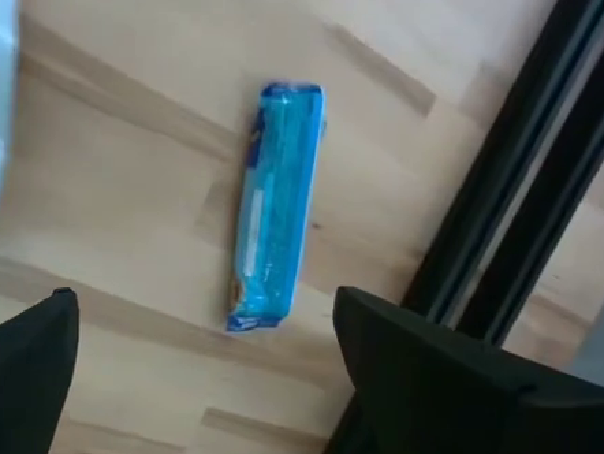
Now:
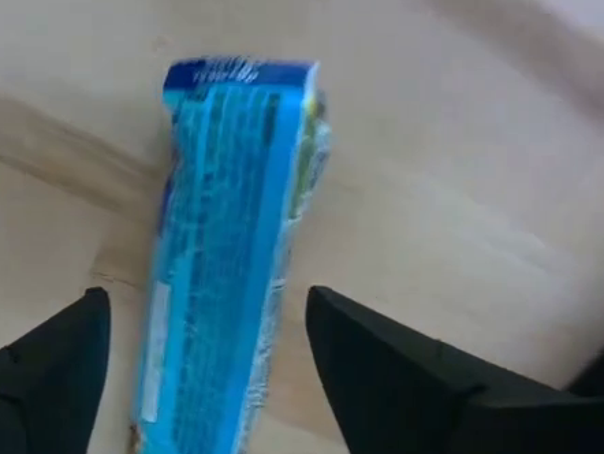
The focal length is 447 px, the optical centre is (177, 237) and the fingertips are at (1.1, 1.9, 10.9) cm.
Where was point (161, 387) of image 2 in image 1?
[256, 252]
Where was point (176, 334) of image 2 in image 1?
[265, 216]
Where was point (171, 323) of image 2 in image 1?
[263, 210]
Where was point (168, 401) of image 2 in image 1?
[259, 260]
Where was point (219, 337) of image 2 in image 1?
[286, 216]
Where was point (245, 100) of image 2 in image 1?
[299, 99]
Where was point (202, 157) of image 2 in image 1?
[282, 125]
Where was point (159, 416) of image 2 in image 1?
[253, 272]
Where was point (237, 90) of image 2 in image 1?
[294, 96]
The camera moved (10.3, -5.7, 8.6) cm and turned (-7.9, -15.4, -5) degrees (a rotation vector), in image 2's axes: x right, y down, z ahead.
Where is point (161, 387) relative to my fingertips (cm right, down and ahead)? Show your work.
Match in image 1: (256, 252)
Lens distortion: small
Without the rotation = (256, 252) rotated by (7.9, 15.4, 5) degrees = (391, 202)
Parallax in x = 391 − 161 = 230 px
Pixels from centre = 391 − 177 = 214 px
Depth = (focal length × move right − pixels from centre × move ahead) / parallax = (447 × 10.3 − 214 × 8.6) / 230 = (4604.1 − 1840.4) / 230 = 2763.7 / 230 = 12.0 cm
Right of the camera = (x − centre x) × depth / focal length = (161 − 177) × 12.0 / 447 = -0.4 cm
Down from the camera = (y − centre y) × depth / focal length = (387 − 237) × 12.0 / 447 = 4.0 cm
Offset = (right, down, depth) − fingertips = (-0.4, 4.0, 12.0) − (1.1, 1.9, 10.9) = (-1.5, 2.1, 1.1) cm
Between the fingers? no
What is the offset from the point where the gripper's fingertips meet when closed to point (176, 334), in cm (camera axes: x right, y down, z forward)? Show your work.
Match in image 1: (265, 216)
Lens distortion: small
Without the rotation = (265, 216) rotated by (7.9, 15.4, 5) degrees = (408, 162)
Parallax in x = 408 − 176 = 232 px
Pixels from centre = 408 − 177 = 231 px
Depth = (focal length × move right − pixels from centre × move ahead) / parallax = (447 × 10.3 − 231 × 8.6) / 232 = (4604.1 − 1986.6) / 232 = 2617.5 / 232 = 11.3 cm
Right of the camera = (x − centre x) × depth / focal length = (176 − 177) × 11.3 / 447 = 0.0 cm
Down from the camera = (y − centre y) × depth / focal length = (334 − 237) × 11.3 / 447 = 2.5 cm
Offset = (right, down, depth) − fingertips = (0.0, 2.5, 11.3) − (1.1, 1.9, 10.9) = (-1.1, 0.6, 0.4) cm
Between the fingers? yes
